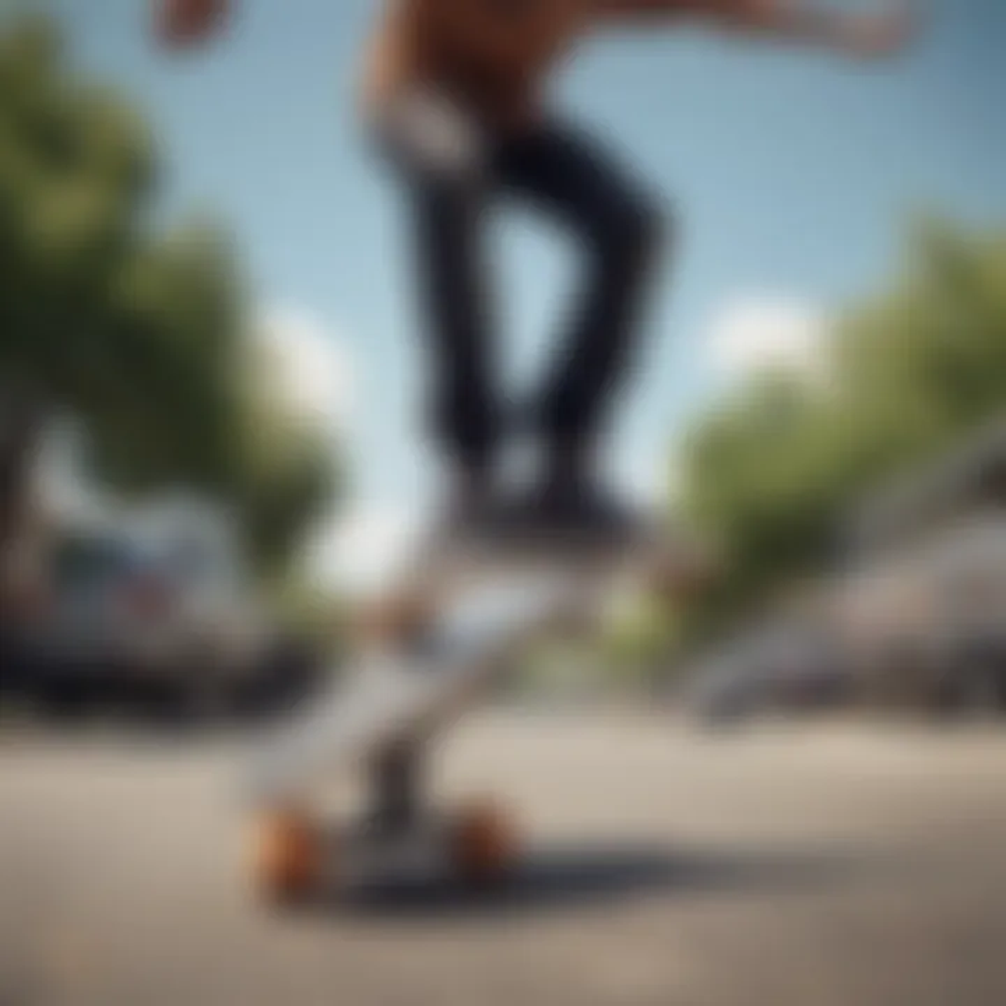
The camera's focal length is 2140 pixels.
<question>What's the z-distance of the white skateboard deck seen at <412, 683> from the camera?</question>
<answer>Approximately 2.93 m.</answer>
